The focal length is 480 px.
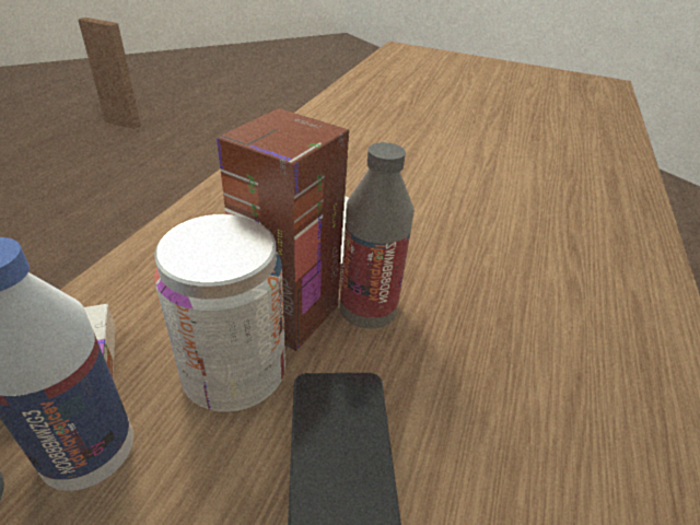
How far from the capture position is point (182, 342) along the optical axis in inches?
13.11

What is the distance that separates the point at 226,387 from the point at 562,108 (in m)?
0.92

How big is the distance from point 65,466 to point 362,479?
19.6 cm

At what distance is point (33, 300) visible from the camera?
9.94 inches

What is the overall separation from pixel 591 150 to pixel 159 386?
2.563 feet

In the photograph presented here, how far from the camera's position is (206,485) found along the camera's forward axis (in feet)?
1.10

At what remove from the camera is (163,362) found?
0.41m

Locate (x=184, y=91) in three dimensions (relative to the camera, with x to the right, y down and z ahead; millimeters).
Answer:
(-918, -949, 2640)

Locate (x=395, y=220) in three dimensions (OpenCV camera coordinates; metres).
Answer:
(0.037, -0.034, 0.387)

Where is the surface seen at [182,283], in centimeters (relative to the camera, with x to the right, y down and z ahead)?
(-10.5, 1.3, 29.8)

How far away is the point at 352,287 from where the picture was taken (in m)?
0.44

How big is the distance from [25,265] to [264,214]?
0.15m

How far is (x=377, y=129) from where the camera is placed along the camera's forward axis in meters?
0.84

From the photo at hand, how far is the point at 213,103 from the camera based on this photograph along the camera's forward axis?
8.302 ft

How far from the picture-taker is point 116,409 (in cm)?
32.4

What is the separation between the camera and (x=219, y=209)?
1.995ft

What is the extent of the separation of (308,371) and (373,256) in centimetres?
11.6

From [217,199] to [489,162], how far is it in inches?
16.91
